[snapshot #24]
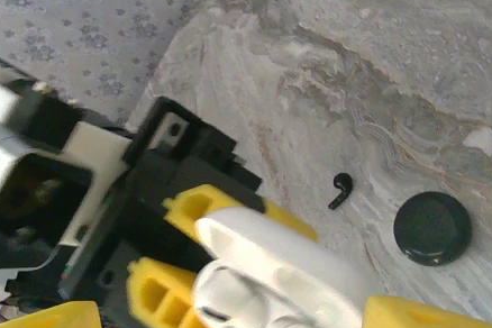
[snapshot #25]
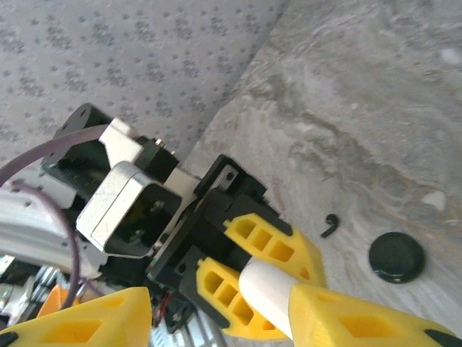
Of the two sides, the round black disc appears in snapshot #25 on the right.
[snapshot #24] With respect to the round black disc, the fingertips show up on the left side of the frame.
